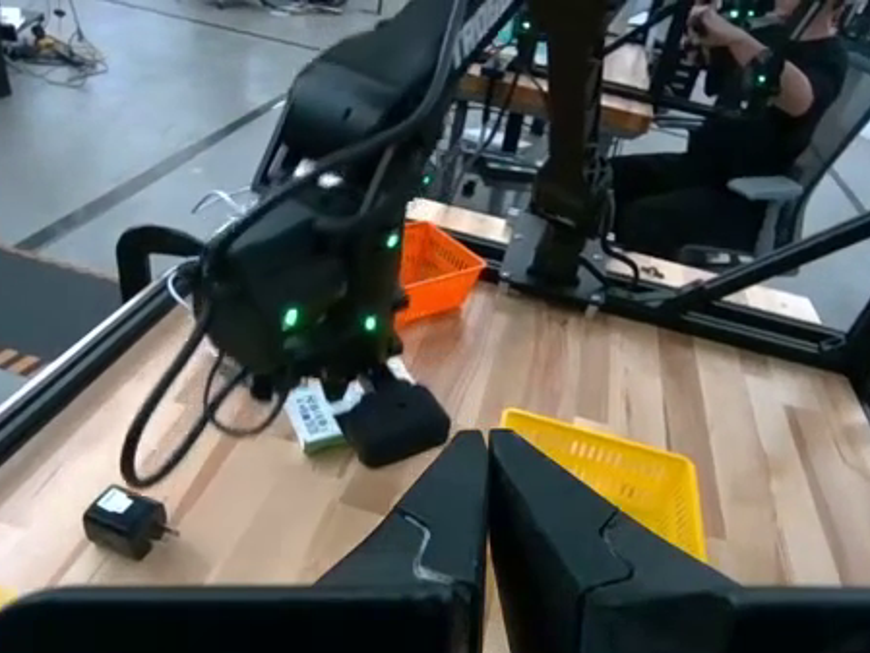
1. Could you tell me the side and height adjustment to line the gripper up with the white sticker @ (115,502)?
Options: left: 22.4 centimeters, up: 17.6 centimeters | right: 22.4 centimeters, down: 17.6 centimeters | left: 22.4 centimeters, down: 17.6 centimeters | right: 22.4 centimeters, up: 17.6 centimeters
left: 22.4 centimeters, down: 17.6 centimeters
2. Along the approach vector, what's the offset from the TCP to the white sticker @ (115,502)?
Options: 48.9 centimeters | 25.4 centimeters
25.4 centimeters
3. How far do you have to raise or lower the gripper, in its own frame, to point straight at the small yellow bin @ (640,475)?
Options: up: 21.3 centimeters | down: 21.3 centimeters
down: 21.3 centimeters
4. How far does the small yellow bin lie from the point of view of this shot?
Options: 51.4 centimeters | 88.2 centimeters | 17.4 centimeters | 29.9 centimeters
51.4 centimeters
